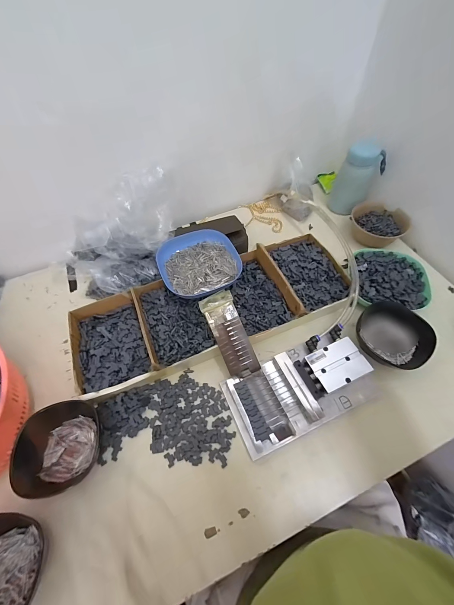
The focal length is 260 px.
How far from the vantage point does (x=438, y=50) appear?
15.22 inches

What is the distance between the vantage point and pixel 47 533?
351mm

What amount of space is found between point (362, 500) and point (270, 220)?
59.7 centimetres

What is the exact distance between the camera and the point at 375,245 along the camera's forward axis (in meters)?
0.555

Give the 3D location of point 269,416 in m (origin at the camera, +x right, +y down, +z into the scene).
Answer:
(0.061, 0.165, 0.373)

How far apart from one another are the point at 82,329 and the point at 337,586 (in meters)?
0.466

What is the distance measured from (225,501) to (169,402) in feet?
0.496

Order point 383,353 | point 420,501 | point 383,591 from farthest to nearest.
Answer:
1. point 420,501
2. point 383,353
3. point 383,591

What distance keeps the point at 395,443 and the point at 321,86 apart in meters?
0.734

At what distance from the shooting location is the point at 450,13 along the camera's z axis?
1.184 ft

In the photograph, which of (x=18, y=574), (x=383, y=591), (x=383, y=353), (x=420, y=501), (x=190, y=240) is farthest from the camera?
(x=420, y=501)

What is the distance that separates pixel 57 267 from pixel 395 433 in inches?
27.02

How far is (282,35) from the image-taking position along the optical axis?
1.929 ft

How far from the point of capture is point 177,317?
45.4 cm

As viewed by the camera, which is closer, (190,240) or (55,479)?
(55,479)

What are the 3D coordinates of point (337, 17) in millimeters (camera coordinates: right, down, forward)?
(222, -574, 523)

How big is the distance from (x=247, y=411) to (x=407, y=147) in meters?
0.551

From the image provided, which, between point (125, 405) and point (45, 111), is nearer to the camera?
point (125, 405)

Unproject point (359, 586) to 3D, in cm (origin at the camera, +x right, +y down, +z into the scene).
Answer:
(11.3, 24.1, 22.0)

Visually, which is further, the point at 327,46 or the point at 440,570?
the point at 327,46

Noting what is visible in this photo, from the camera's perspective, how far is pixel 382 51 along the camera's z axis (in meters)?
0.477

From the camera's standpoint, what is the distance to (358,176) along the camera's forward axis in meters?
0.564

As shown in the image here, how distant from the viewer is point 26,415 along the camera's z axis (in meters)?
0.366
